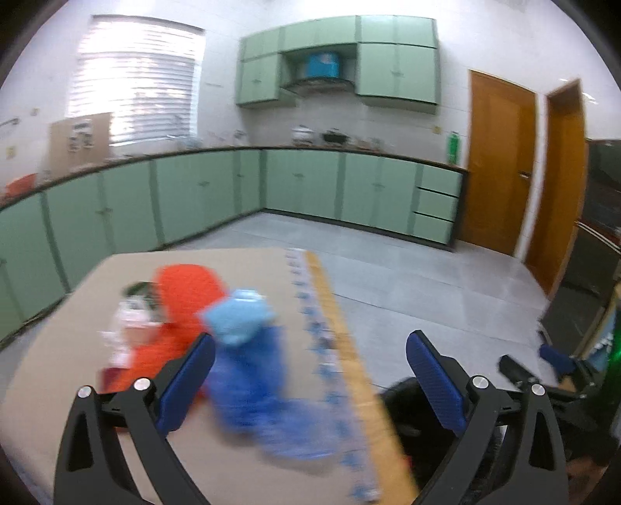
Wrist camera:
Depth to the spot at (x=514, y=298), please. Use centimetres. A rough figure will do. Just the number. 127
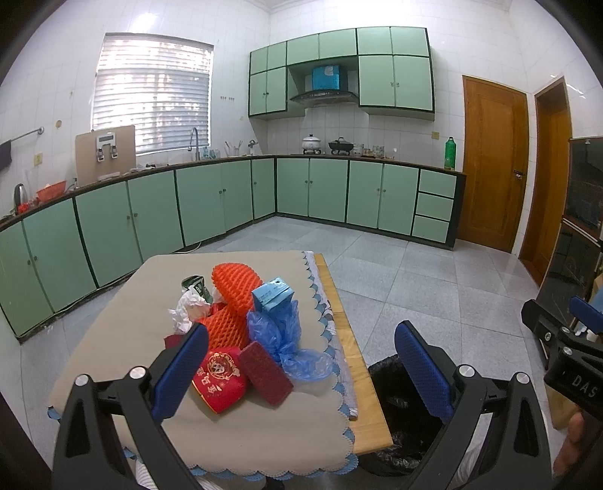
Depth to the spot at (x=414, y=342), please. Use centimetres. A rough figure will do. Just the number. 9
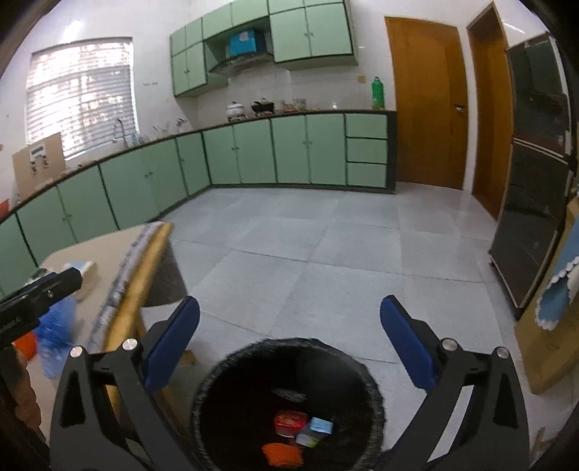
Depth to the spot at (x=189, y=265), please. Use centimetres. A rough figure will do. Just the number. 120
